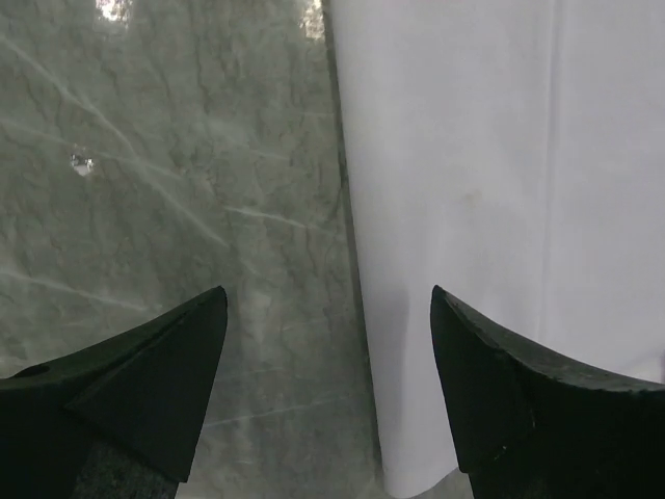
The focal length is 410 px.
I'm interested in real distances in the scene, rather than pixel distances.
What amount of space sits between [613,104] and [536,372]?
0.514ft

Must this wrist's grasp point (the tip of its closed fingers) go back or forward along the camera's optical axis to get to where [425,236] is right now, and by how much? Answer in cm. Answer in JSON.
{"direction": "forward", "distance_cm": 2.4}

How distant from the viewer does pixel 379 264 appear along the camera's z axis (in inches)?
6.77

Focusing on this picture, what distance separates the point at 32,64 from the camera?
126mm

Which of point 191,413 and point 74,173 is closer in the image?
point 191,413

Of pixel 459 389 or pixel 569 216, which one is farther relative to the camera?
pixel 569 216

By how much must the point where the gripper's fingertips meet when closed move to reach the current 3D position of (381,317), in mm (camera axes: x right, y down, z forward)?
(23, 12, 31)

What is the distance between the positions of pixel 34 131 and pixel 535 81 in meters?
0.183

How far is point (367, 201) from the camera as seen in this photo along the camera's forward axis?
0.532ft

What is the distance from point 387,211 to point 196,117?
0.079 m

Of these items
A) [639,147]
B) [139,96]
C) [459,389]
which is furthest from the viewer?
[639,147]

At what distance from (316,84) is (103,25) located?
69mm

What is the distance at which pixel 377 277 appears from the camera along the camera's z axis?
173 mm

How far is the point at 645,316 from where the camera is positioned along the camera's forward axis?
22.2 cm

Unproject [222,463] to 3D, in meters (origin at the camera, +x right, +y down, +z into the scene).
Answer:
(-0.054, 0.099, 0.187)

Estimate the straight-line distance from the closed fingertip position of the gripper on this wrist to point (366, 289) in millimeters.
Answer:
29

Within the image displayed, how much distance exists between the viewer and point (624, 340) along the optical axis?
0.224m

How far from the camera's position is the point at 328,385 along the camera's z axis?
186mm

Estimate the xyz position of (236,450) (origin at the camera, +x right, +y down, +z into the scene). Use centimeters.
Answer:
(-4.8, 9.3, 18.6)

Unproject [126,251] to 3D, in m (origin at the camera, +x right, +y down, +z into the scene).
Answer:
(-0.078, 0.001, 0.149)

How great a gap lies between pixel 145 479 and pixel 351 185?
11.3cm

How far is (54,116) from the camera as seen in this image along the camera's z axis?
0.430 ft

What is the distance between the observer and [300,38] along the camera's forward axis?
13.9cm

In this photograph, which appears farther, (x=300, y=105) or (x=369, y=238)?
(x=369, y=238)

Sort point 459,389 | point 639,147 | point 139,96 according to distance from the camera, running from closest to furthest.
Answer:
point 459,389, point 139,96, point 639,147

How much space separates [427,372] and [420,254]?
0.200 feet

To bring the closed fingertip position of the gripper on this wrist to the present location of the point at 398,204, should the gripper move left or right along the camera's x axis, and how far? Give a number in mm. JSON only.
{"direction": "right", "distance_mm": 29}
